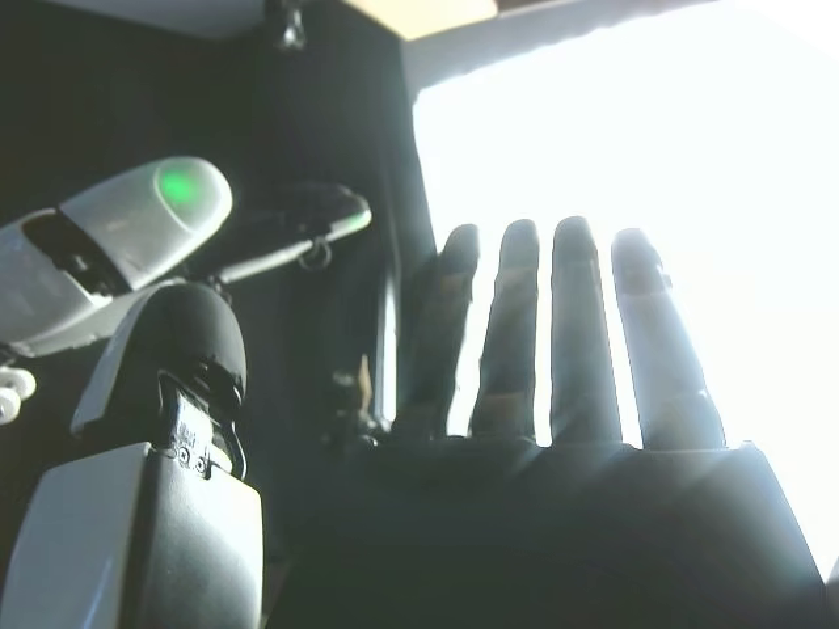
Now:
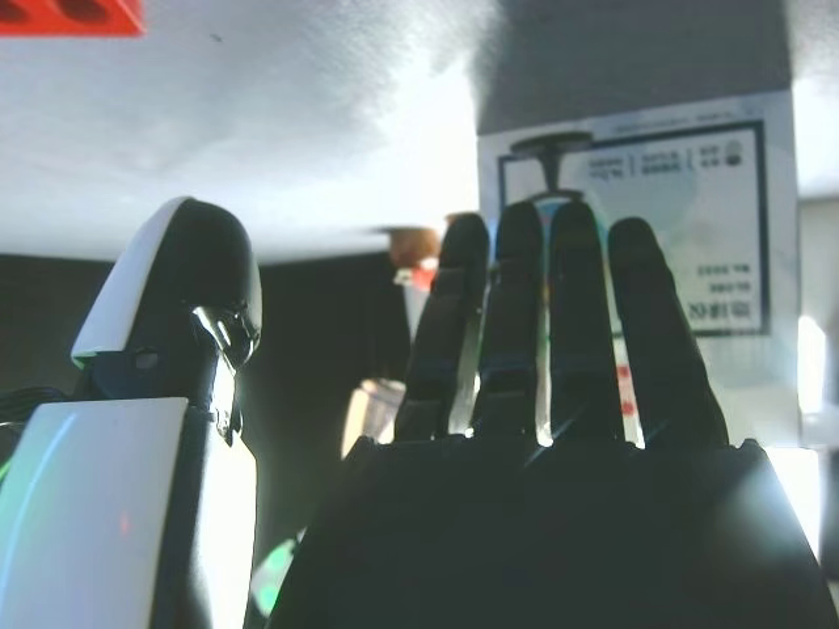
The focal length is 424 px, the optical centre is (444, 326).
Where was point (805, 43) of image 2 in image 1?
out of view
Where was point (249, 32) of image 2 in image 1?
out of view
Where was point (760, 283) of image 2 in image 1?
out of view
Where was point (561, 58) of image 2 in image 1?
out of view
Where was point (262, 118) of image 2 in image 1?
out of view
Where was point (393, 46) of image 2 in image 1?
out of view
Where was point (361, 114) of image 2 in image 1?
out of view
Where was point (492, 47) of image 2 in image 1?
out of view
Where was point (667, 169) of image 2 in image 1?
out of view
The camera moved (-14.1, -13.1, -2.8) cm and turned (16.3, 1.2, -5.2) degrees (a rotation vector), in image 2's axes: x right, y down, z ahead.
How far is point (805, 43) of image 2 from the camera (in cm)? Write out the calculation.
In image 1: out of view, so can't triangulate
Depth by eye ≈ 13.2 cm
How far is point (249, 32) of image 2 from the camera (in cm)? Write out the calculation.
In image 1: out of view, so can't triangulate
Depth by eye ≈ 11.9 cm
